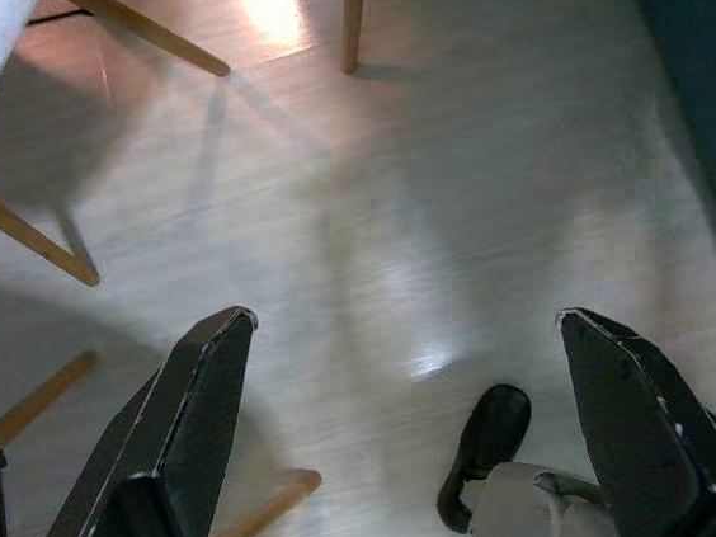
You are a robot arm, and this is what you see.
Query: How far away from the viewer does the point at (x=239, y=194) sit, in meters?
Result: about 0.747 m
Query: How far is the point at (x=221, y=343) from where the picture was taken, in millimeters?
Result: about 92 mm
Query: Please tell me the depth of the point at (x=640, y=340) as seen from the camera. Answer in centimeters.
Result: about 8.7 cm
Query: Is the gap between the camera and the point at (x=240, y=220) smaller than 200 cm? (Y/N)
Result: Y
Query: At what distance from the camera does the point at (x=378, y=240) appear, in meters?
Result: about 0.720 m
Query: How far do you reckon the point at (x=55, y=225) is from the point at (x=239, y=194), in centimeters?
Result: about 29.7 cm
